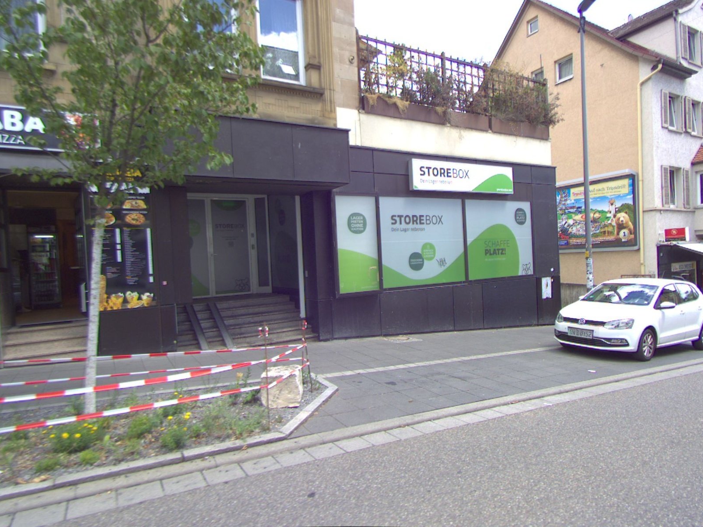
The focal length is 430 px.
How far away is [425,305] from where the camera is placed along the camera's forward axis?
10.6m

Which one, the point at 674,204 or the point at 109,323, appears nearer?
the point at 109,323

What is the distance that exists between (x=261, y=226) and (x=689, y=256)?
18.2 m

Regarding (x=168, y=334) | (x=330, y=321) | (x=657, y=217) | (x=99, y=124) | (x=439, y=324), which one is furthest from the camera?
(x=657, y=217)

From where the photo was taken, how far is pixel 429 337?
31.0 feet

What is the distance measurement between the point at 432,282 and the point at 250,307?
4.40 metres

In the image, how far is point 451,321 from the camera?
36.2ft

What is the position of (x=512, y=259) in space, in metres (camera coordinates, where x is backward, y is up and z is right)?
(-12.30, 0.10, 4.58)

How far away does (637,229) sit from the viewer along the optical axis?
1689 centimetres

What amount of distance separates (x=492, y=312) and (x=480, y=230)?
2.18 meters

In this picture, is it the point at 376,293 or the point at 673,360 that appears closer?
the point at 673,360

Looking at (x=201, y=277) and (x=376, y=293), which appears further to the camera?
(x=201, y=277)

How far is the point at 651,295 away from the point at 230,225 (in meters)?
9.64

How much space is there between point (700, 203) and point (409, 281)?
15.2 metres

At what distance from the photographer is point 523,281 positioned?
12.5 meters

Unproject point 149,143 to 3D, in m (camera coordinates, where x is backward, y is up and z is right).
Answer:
(-3.88, 1.03, -1.80)

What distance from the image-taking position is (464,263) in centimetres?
1133

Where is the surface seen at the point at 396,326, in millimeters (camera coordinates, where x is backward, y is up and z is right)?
(-10182, -1418, 1072)

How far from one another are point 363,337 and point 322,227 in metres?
2.41

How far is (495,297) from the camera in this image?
39.0 feet

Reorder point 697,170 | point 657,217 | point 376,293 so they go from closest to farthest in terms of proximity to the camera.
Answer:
1. point 376,293
2. point 657,217
3. point 697,170

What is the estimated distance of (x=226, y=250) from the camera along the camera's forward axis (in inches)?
444

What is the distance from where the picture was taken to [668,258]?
686 inches
